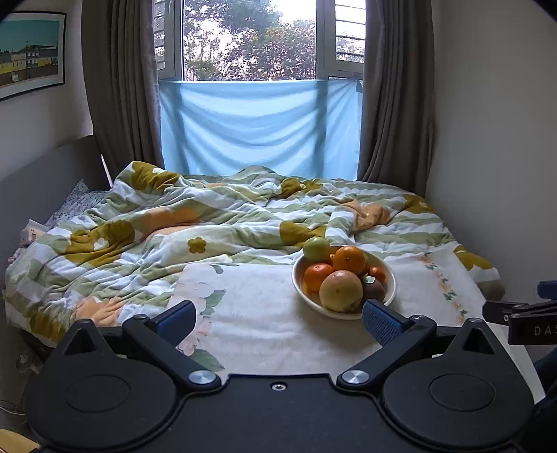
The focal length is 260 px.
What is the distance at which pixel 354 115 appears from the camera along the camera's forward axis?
4.683 ft

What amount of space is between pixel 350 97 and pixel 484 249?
1.140 metres

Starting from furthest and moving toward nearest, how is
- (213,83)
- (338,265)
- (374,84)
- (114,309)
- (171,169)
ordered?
(171,169), (213,83), (374,84), (114,309), (338,265)

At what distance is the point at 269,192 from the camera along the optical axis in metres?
1.204

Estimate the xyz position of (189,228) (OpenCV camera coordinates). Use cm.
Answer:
(-32.0, -5.3, 89.3)

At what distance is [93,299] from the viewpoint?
2.133 feet

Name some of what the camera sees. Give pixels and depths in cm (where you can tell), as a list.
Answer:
- large yellow-red apple (342, 290): 37.2 cm
- grey headboard (52, 170)
- cream bowl (389, 289): 43.5 cm
- blue sheet (259, 129): 147.6 cm
- white floral cloth (264, 313): 42.0 cm

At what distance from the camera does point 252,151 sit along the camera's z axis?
1.548 m

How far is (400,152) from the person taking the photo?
1.375 meters

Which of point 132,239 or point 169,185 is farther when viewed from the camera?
point 169,185

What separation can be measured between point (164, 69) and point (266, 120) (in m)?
0.748

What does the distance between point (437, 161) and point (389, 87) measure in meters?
0.488

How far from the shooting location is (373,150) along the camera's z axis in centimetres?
141.1

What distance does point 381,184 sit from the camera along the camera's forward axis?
4.638ft

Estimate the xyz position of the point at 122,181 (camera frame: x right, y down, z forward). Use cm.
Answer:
(-72.9, -29.0, 102.4)

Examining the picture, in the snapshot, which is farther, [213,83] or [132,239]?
[213,83]

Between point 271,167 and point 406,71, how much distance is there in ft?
3.391

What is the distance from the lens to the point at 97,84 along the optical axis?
1056 mm
